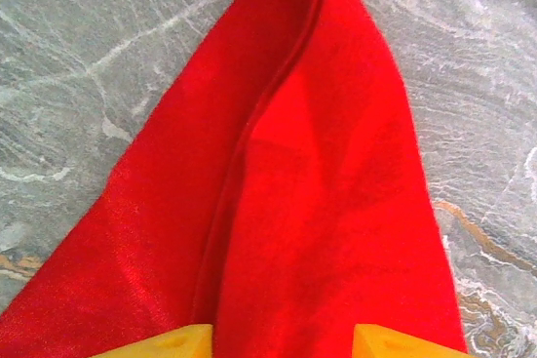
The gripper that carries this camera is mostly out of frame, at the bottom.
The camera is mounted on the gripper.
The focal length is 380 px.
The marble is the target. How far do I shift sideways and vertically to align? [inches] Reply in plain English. Jog 2.0 inches left and 2.6 inches up.
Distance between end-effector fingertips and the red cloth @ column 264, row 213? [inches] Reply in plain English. Around 1.3 inches to the red cloth.
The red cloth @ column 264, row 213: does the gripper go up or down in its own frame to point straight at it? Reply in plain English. It's up in the gripper's frame.
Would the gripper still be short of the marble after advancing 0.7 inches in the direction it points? Yes.
